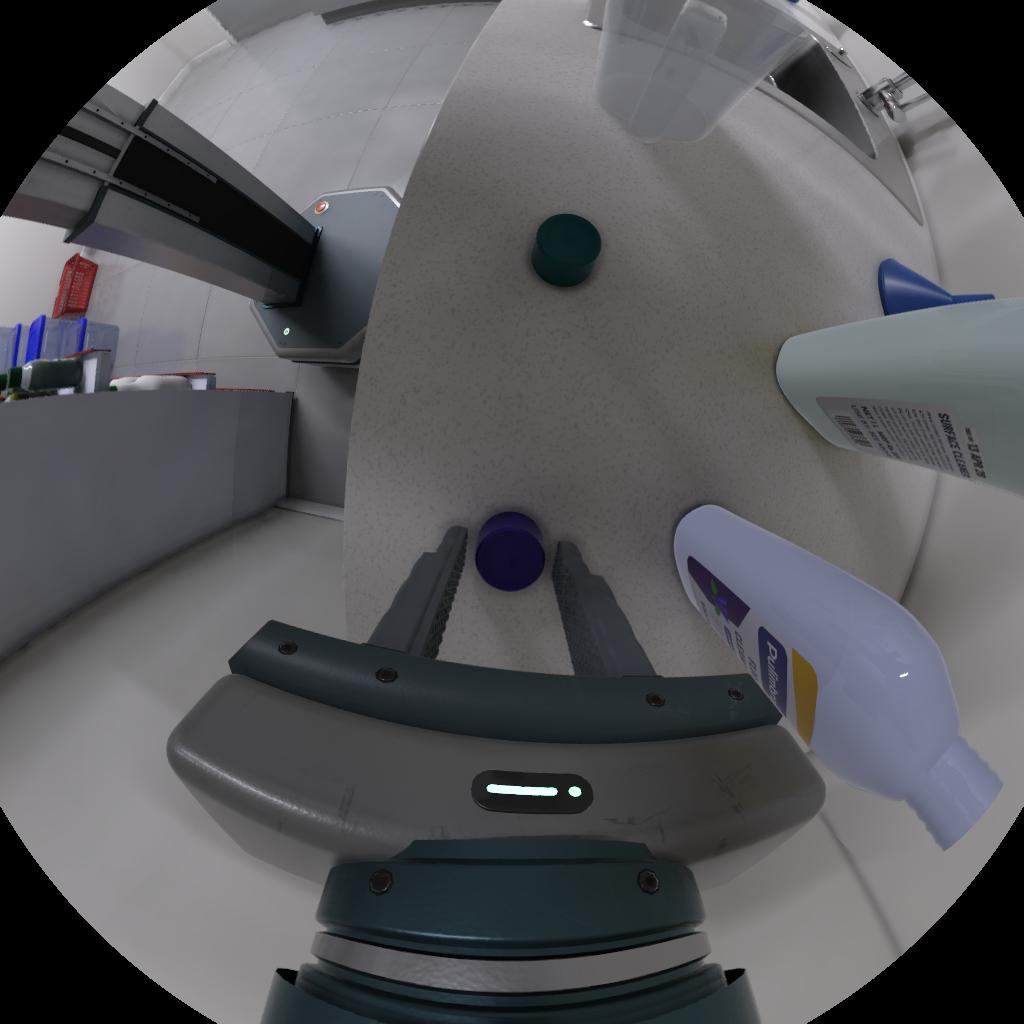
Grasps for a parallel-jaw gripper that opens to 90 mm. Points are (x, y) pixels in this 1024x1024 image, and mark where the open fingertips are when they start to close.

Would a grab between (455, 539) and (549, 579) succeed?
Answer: Yes

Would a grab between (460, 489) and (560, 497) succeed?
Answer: No

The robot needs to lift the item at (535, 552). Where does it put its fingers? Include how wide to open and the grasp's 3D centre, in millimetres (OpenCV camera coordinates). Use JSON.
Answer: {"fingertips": [[461, 543], [557, 544]], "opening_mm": 59, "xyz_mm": [-1, 19, 215]}

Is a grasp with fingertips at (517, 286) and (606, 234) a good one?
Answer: Yes

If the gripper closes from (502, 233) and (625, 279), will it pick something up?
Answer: Yes

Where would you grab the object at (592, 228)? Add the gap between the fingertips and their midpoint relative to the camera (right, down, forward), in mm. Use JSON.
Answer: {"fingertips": [[515, 244], [609, 273]], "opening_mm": 57, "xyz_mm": [30, -149, 170]}

